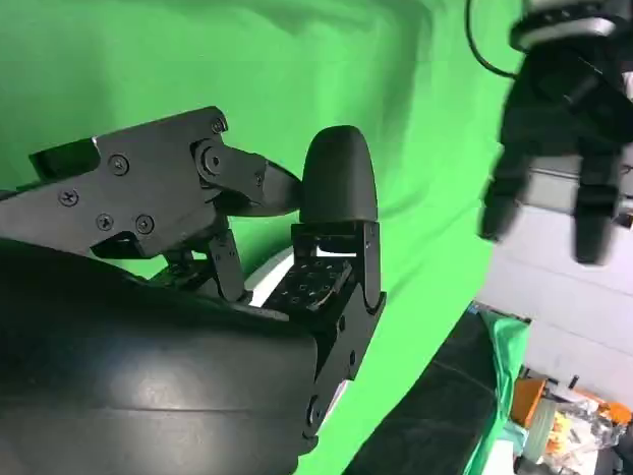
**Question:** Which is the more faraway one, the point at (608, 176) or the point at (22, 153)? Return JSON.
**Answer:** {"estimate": "point at (608, 176)"}

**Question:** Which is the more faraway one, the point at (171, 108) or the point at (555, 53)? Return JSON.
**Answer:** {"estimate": "point at (555, 53)"}

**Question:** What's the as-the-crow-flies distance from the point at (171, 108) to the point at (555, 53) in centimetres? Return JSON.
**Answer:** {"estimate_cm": 21.3}

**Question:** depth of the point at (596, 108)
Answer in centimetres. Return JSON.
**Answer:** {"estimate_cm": 21.7}

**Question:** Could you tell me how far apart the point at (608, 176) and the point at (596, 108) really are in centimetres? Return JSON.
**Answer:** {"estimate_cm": 4.7}

